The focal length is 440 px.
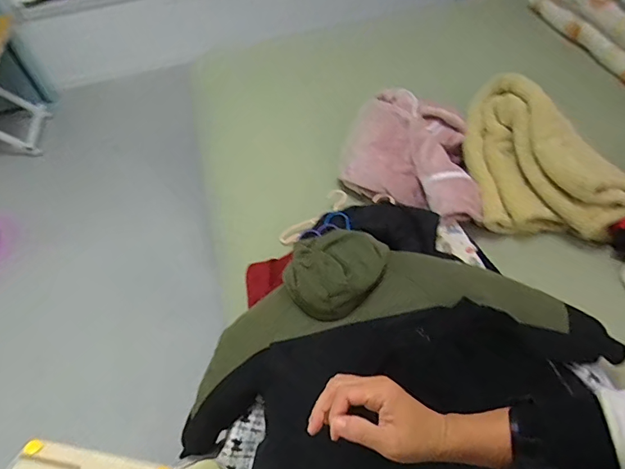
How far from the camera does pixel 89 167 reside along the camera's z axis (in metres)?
2.24

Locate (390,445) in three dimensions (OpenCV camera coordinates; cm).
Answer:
(6.6, 17.9, 37.3)

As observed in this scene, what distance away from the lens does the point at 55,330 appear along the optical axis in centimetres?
217.9

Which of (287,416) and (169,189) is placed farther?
(169,189)

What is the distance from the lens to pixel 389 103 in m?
1.14

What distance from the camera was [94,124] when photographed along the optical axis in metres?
2.30

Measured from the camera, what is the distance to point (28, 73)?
2157 millimetres

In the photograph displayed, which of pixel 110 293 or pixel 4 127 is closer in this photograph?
pixel 4 127

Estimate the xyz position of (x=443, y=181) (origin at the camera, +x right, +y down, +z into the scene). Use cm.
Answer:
(31.2, -12.5, 104.5)

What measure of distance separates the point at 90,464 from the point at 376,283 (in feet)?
1.75

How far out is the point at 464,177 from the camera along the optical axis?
1.04 m

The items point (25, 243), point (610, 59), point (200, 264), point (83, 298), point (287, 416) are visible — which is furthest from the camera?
point (200, 264)

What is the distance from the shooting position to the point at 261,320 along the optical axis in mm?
841

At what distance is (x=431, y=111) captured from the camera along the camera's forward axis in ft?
3.74

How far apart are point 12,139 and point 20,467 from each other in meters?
1.98

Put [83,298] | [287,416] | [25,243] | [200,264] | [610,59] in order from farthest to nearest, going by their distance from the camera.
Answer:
[200,264]
[83,298]
[25,243]
[610,59]
[287,416]

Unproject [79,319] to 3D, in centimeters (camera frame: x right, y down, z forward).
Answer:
(-120.1, 43.6, 226.7)

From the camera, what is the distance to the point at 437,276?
86.1 cm

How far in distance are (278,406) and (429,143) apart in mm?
720

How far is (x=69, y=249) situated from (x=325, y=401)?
87.44 inches

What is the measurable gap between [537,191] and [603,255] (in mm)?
214

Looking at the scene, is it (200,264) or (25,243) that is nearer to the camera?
(25,243)

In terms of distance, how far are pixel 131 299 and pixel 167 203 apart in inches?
22.47
